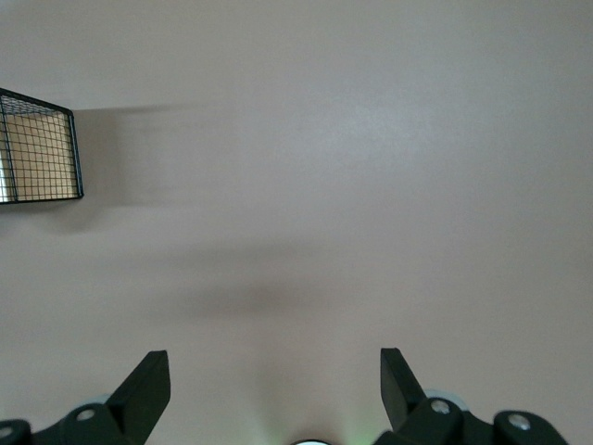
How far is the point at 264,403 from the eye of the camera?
2.264 feet

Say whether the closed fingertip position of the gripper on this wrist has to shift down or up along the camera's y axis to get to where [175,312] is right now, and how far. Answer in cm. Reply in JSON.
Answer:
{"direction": "down", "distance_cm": 10.8}

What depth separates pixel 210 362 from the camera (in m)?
0.685

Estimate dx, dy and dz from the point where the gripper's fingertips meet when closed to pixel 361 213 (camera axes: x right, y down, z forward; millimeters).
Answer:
(121, -78, 467)

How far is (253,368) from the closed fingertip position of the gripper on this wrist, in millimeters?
566

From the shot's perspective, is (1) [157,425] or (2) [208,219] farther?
(1) [157,425]

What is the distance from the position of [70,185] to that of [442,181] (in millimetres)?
653

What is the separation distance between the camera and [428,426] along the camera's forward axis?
3.75 inches

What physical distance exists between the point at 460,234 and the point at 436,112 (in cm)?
21.3

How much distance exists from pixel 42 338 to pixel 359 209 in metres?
0.665

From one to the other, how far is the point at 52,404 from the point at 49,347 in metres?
0.122

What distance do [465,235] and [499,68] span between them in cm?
28.2

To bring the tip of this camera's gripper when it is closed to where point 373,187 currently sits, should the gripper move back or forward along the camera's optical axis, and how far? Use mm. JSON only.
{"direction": "forward", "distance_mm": 460}

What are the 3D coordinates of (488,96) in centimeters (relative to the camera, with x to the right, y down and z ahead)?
(31.7, -21.2, 59.3)

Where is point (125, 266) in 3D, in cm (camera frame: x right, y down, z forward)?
(-32.4, 8.0, 66.8)

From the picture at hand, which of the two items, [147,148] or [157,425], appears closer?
[147,148]

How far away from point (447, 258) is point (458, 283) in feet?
0.164

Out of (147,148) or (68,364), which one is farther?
(68,364)

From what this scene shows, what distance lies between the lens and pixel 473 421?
4.11 inches

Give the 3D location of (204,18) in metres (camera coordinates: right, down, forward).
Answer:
(-0.160, -0.348, 0.602)

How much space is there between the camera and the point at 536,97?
0.589 meters

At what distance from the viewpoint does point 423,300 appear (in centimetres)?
64.5

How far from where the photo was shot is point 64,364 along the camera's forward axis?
0.703 metres

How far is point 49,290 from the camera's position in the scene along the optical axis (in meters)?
0.684

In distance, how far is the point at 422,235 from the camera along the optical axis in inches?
24.80
